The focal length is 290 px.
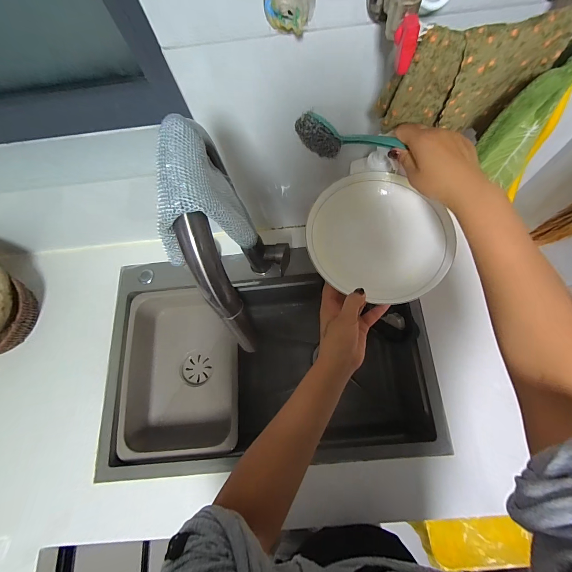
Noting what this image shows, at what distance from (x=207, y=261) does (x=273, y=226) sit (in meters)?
0.460

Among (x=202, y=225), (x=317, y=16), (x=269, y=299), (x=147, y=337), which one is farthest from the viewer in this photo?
(x=269, y=299)

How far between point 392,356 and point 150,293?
62.1 cm

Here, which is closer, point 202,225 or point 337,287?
point 202,225

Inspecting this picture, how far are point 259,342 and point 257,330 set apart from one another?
3.7 centimetres

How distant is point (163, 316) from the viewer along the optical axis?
0.755 m

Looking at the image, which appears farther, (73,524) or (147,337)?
(73,524)

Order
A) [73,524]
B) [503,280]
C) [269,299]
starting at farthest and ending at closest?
[73,524] > [269,299] > [503,280]

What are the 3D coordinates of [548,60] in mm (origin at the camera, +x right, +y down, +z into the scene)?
(271, -232, 289)

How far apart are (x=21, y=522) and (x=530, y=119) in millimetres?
1626

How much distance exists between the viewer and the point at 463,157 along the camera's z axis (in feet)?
0.997

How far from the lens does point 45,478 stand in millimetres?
1049

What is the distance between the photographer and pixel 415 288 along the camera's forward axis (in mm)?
391

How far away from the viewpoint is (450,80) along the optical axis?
30.2 cm

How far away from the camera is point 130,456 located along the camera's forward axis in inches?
23.79

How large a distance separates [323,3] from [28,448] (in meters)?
1.387

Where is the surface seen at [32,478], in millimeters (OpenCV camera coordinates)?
(-834, 634, 1008)

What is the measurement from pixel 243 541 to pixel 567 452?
0.875 feet

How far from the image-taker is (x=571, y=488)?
0.178 meters

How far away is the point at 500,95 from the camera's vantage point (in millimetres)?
330

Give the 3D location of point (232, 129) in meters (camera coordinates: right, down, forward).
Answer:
(-0.077, -0.231, 0.435)

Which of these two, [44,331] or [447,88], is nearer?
[447,88]

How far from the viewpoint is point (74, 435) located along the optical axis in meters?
1.117
